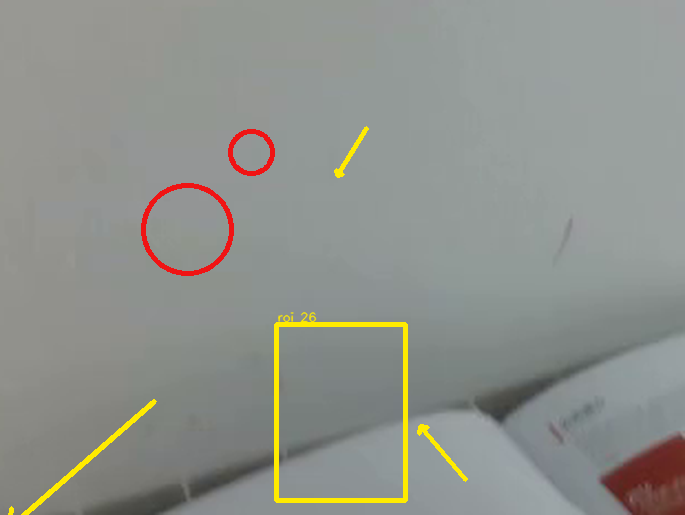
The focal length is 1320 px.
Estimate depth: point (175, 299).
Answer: Looks like 23 inches.
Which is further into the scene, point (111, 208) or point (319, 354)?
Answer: My answer is point (319, 354).
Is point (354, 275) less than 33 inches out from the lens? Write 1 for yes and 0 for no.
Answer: 1
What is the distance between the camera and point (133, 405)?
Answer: It's roughly 24 inches from the lens.
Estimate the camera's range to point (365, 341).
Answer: The camera is 25 inches from point (365, 341).
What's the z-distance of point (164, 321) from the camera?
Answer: Roughly 23 inches.
